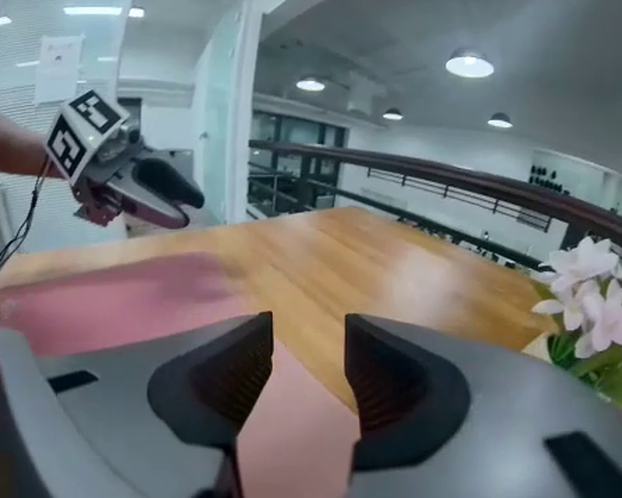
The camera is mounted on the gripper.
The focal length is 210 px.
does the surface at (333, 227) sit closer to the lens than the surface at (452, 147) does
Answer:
yes
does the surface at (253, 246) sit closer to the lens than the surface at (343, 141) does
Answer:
yes
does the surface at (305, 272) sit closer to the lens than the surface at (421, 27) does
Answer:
yes
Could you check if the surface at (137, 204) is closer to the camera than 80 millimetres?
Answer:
no
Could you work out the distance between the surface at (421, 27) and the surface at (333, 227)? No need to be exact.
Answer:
4322 millimetres
